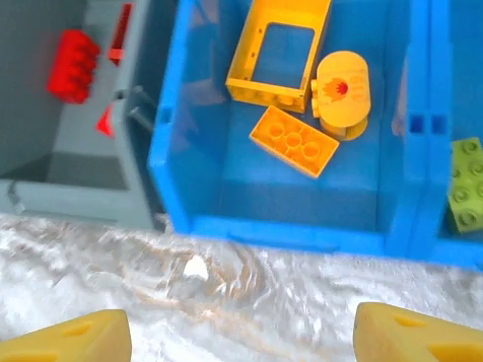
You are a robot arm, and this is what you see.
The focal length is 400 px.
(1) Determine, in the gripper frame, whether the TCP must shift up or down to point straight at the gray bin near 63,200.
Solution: down
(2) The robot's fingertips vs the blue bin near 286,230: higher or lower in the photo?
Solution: lower
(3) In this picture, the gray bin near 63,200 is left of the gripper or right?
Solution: left
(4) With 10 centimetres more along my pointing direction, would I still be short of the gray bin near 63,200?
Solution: yes
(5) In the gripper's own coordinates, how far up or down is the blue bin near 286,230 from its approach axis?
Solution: 7.2 centimetres down
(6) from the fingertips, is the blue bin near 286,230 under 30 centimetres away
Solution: yes
